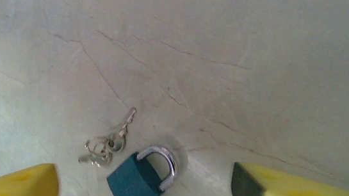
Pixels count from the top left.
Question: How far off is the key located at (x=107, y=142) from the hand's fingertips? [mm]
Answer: About 58 mm from the key located at (x=107, y=142).

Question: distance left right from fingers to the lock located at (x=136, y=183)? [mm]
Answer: Should be 4 mm to the left.

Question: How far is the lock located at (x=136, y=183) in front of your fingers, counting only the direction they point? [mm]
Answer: 22 mm from the fingertips.

